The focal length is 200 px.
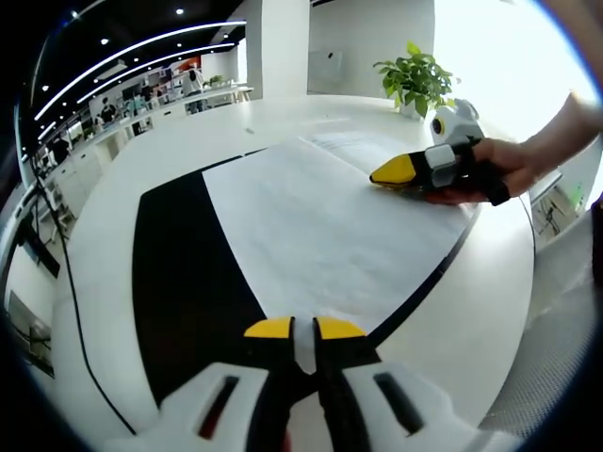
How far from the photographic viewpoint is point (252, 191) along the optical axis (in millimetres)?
226

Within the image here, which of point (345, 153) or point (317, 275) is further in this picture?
point (345, 153)

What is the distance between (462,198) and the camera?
0.180 metres

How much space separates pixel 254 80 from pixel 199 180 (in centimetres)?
285.5

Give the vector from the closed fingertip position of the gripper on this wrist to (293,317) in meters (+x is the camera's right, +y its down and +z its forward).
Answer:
(-0.010, -0.001, 0.000)

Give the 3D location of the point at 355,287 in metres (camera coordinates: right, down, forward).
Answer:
(0.038, 0.045, 0.137)

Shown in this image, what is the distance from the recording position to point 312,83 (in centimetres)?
290.6

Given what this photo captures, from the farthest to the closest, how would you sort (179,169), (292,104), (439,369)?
(292,104) > (179,169) > (439,369)

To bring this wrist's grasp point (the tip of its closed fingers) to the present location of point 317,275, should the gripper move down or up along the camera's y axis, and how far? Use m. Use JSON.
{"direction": "up", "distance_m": 0.021}

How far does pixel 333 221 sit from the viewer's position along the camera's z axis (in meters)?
0.187

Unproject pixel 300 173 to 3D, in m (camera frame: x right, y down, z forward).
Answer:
(-0.005, -0.068, 0.251)

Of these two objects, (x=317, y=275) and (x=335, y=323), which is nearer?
(x=335, y=323)

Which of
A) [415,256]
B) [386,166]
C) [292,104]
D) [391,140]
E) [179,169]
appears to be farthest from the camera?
[292,104]

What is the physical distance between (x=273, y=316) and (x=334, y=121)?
1.654 ft

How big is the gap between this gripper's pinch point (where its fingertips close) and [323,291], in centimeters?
2.6

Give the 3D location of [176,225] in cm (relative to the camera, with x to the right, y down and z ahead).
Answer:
(-14.0, -0.1, 18.6)

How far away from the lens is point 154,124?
1456 mm

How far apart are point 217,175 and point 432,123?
0.317m

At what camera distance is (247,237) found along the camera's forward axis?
17.4 centimetres

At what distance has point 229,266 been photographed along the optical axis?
15.2 cm

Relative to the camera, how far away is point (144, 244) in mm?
165

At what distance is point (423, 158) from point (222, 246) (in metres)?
0.218

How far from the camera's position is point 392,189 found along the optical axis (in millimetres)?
220

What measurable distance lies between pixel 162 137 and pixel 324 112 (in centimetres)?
54.0

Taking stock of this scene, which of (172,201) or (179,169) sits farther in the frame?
(179,169)

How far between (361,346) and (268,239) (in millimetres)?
119

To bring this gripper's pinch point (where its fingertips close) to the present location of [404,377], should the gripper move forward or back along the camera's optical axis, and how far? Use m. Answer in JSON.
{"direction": "back", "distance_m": 0.065}
